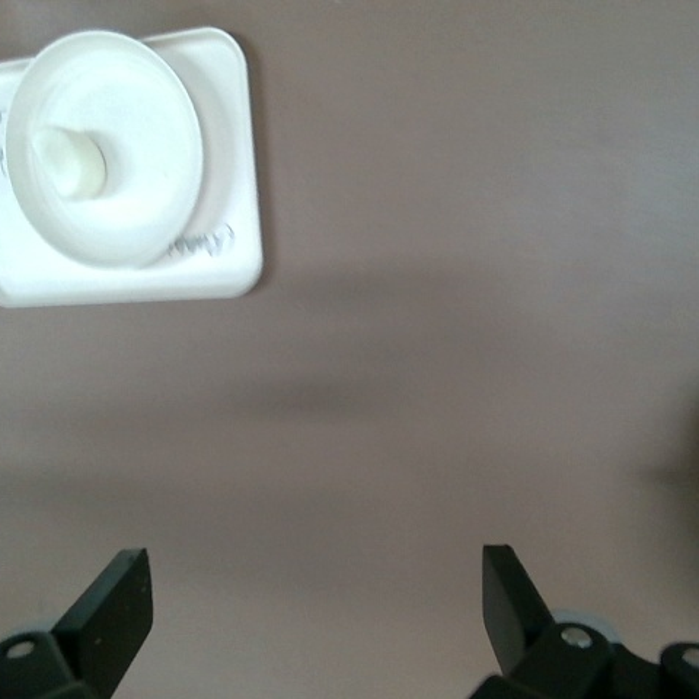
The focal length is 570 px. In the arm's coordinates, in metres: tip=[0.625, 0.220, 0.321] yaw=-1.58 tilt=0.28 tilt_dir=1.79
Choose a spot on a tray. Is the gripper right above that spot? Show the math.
Tray: pixel (224, 248)
Where the gripper would land: (441, 356)
Gap right in the image ~ -0.191 m
Gap up in the image ~ 0.091 m
Image right, in the arm's axes = (cos(yaw), sin(yaw)) = (cos(-1.58), sin(-1.58)) = (-0.009, -1.000)
Image up, in the arm's axes = (-sin(yaw), cos(yaw)) = (1.000, -0.009)
Move = gap right * image right + gap up * image up = -0.191 * (-0.009, -1.000) + 0.091 * (1.000, -0.009) = (0.093, 0.190) m
Target = tip + move = (0.625, 0.220) + (0.093, 0.190) = (0.718, 0.410) m
Length of the move = sqrt(0.093**2 + 0.190**2) = 0.212 m
Lined up (within 0.02 m)? 0.212 >= 0.02, so no
